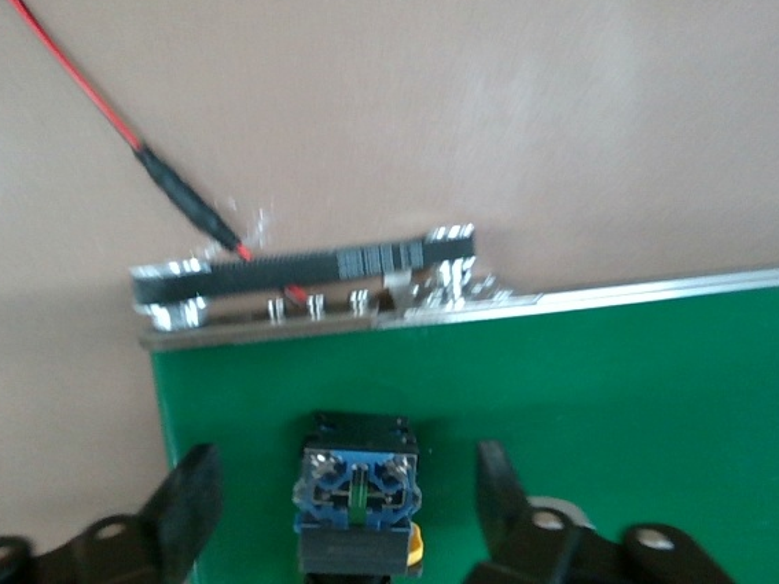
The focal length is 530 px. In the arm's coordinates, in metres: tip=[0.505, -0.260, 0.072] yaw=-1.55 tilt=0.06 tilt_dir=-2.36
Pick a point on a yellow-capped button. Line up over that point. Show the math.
Yellow-capped button: pixel (357, 488)
Spot straight below the gripper: (348, 461)
Offset right in the picture ≈ 0.003 m
Offset up in the picture ≈ -0.006 m
Picture right, in the arm's axes = (cos(yaw), sin(yaw)) = (cos(-1.55), sin(-1.55)) = (0.021, -1.000)
Picture up, in the arm's axes = (-sin(yaw), cos(yaw)) = (1.000, 0.021)
Move = offset right · picture right + offset up · picture up = 0.003 · (0.021, -1.000) + (-0.006) · (1.000, 0.021) = (-0.006, -0.003) m
Goal = tip + move = (0.505, -0.260) + (-0.006, -0.003) = (0.499, -0.263) m
Distance to move = √((-0.006)² + (-0.003)²) = 0.007 m
Lined up before the move (within 0.02 m)? 0.007 < 0.02, so yes
